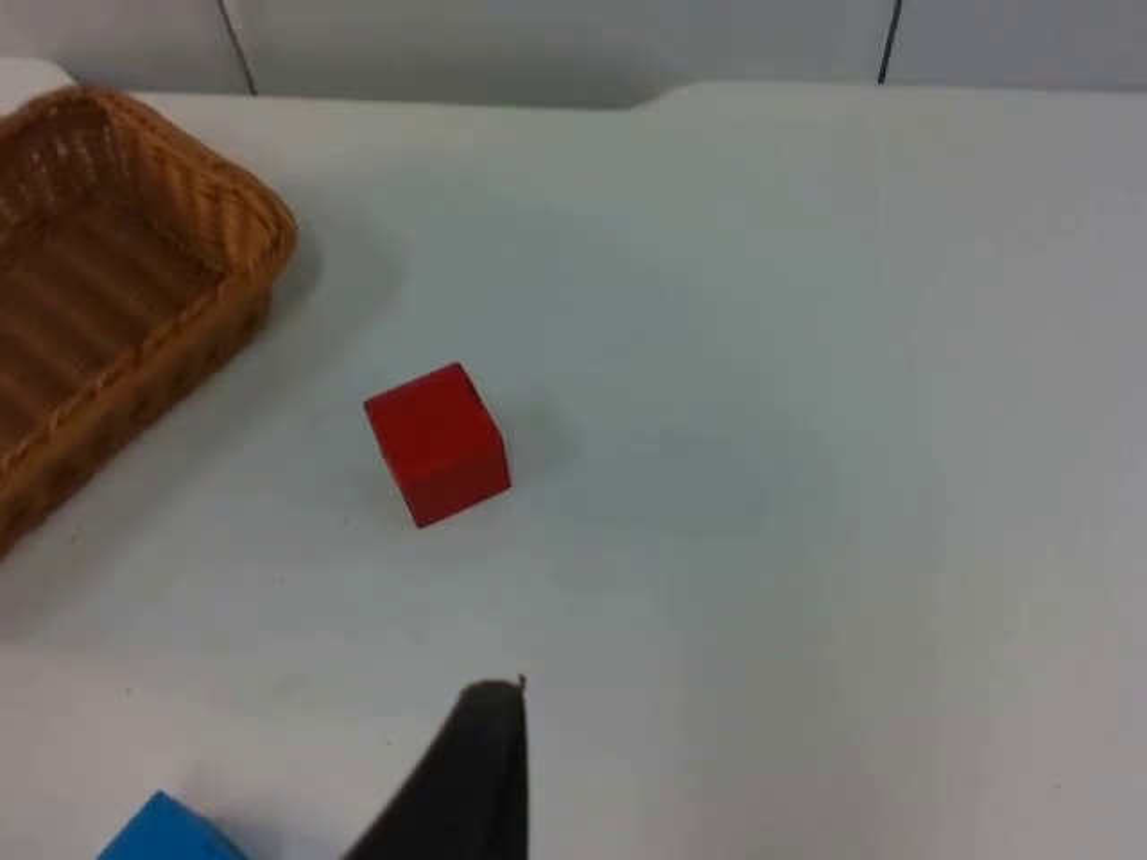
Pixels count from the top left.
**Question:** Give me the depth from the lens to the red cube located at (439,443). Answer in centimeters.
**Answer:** 48.3 cm

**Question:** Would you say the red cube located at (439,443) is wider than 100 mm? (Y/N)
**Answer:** N

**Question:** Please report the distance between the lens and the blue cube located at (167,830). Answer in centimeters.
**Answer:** 40.4 cm

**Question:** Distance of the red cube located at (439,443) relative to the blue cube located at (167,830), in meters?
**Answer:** 0.187 m

